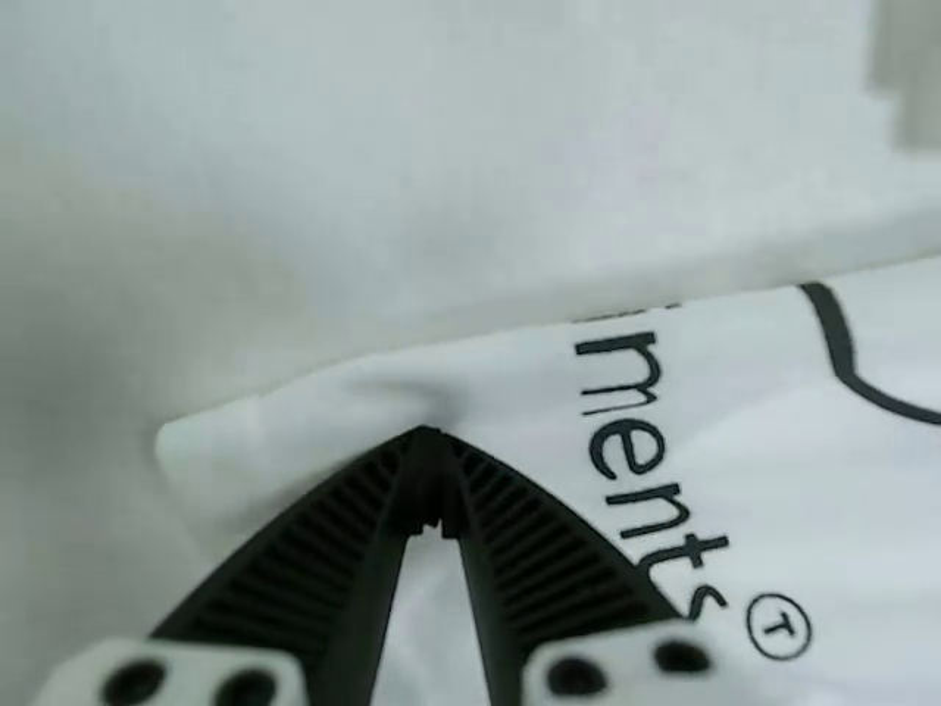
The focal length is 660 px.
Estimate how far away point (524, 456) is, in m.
0.134
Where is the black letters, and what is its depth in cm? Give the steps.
Pixel: (631, 456)
Edge pixels: (589, 453), (663, 441)
Apparent size = √((663 − 589)² + (453 − 441)²) = 75 px
True size ≈ 1.5 cm
Distance from the camera = focal length × true size ÷ apparent size = 660 × 1.5 ÷ 75 = 13.2 cm
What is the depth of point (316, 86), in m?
0.099
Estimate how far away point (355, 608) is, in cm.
8.9
